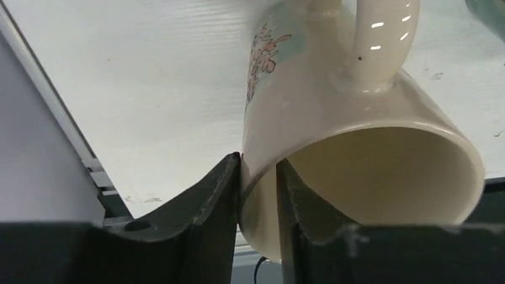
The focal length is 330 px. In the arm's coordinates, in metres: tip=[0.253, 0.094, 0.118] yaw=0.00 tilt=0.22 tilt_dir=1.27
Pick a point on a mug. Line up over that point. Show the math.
Mug: pixel (333, 107)
Going straight down, the gripper lands at: (256, 164)
Offset right in the image ≈ 0.025 m
Offset up in the image ≈ 0.046 m
Image right, in the arm's axes = (cos(yaw), sin(yaw)) = (cos(0.00), sin(0.00)) = (1.000, 0.000)
Image up, in the arm's axes = (-sin(yaw), cos(yaw)) = (0.000, 1.000)
Move = offset right × image right + offset up × image up = 0.025 × (1.000, 0.000) + 0.046 × (0.000, 1.000) = (0.025, 0.046) m
New position = tip + move = (0.253, 0.094) + (0.025, 0.046) = (0.278, 0.140) m
Length of the move = √(0.025² + 0.046²) = 0.052 m
Already lined up (within 0.02 m)? 0.052 ≥ 0.02, so no
